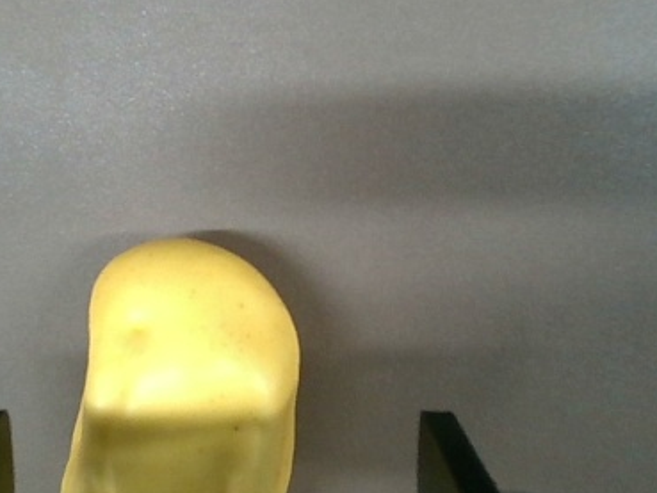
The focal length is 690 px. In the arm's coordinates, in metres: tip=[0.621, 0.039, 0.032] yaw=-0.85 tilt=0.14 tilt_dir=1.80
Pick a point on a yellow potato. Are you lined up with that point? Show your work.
Yellow potato: pixel (177, 472)
Spot straight below the gripper: (216, 456)
Offset right in the picture ≈ -0.005 m
Offset up in the picture ≈ 0.003 m
Picture right, in the arm's axes = (cos(yaw), sin(yaw)) = (cos(-0.85), sin(-0.85)) = (0.660, -0.751)
Picture up, in the arm's axes = (-sin(yaw), cos(yaw)) = (0.751, 0.660)
Move = offset right · picture right + offset up · picture up = -0.005 · (0.660, -0.751) + 0.003 · (0.751, 0.660) = (-0.001, 0.006) m
Goal = tip + move = (0.621, 0.039) + (-0.001, 0.006) = (0.620, 0.045) m
Distance to move = √((-0.001)² + 0.006²) = 0.006 m
Lined up (within 0.02 m)? 0.006 < 0.02, so yes
